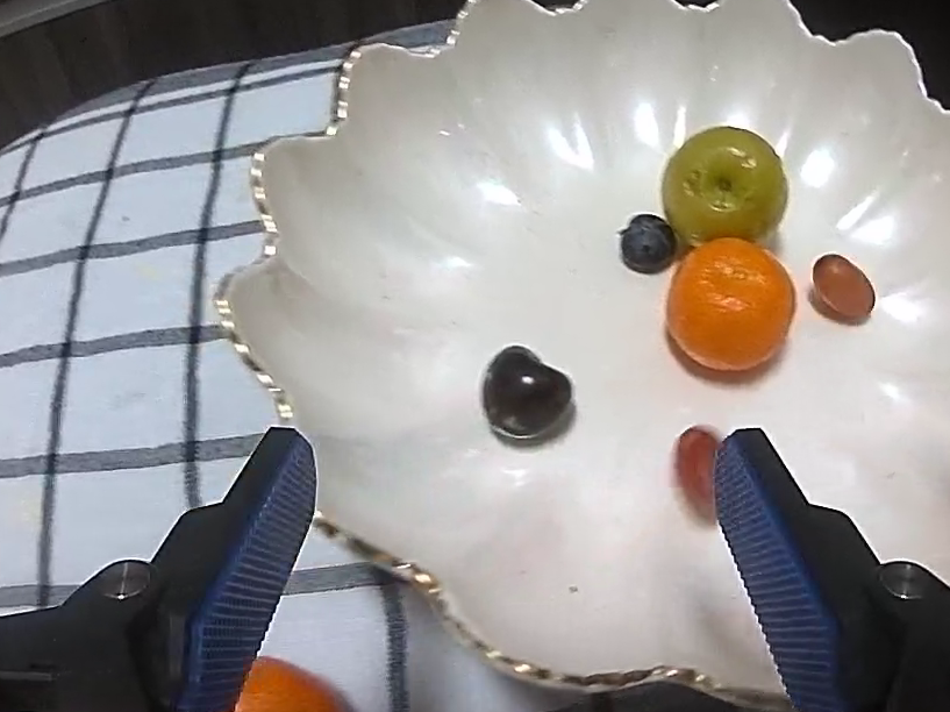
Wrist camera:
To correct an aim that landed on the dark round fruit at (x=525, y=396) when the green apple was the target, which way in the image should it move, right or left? right
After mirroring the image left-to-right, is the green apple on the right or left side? left
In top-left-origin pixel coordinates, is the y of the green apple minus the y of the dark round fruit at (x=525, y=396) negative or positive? negative
